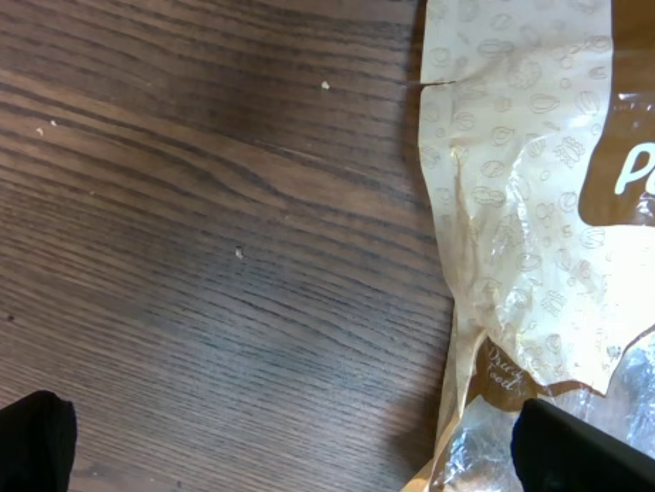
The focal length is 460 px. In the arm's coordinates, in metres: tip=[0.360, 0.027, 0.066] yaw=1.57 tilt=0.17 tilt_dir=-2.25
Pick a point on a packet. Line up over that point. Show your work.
Packet: pixel (581, 100)
Spot straight below the gripper: (313, 281)
Offset right in the image ≈ 0.066 m
Offset up in the image ≈ 0.063 m
Image right, in the arm's axes = (cos(yaw), sin(yaw)) = (cos(1.57), sin(1.57)) = (0.001, 1.000)
Image up, in the arm's axes = (-sin(yaw), cos(yaw)) = (-1.000, 0.001)
Move = offset right * image right + offset up * image up = 0.066 * (0.001, 1.000) + 0.063 * (-1.000, 0.001) = (-0.063, 0.066) m
New position = tip + move = (0.360, 0.027) + (-0.063, 0.066) = (0.297, 0.093) m
Distance to move = sqrt((-0.063)^2 + 0.066^2) = 0.091 m
Lined up before moving (within 0.02 m)? 0.091 >= 0.02, so no
